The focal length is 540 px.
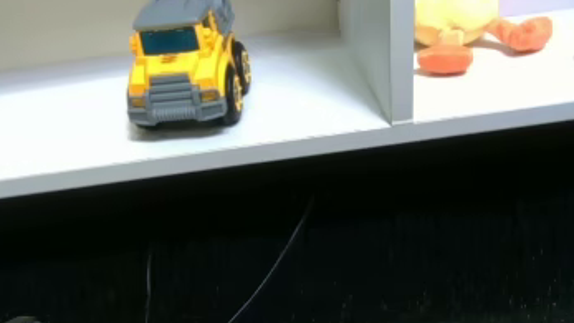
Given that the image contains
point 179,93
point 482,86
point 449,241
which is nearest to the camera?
point 179,93

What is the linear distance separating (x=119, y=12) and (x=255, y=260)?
0.236m

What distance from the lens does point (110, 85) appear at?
394mm

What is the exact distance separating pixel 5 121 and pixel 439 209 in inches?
11.92

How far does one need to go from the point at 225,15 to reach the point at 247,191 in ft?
0.474

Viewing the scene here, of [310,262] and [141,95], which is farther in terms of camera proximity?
[310,262]

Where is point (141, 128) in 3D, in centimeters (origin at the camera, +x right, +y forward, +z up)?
(-8.8, 32.2, 1.9)

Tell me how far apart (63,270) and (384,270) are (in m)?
0.219

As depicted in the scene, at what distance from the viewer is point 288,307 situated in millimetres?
313

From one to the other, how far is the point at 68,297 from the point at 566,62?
34.8 cm

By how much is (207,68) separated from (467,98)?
0.482 ft

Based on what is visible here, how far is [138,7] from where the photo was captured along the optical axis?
0.441 m

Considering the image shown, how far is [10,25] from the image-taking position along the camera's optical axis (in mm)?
442

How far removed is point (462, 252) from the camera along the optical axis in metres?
0.337

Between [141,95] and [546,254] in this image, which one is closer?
[141,95]

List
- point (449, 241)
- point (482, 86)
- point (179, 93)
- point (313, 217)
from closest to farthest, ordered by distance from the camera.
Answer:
1. point (179, 93)
2. point (482, 86)
3. point (449, 241)
4. point (313, 217)

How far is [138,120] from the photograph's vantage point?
0.979 feet

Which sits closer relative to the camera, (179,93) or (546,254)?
(179,93)

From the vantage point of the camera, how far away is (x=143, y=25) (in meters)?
0.289

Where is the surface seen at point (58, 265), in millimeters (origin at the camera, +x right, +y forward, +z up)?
(-162, 372, -74)

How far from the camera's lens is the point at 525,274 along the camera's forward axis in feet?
1.034

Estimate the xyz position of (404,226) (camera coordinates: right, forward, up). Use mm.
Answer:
(80, 368, -45)

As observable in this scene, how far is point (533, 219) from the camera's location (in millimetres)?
357
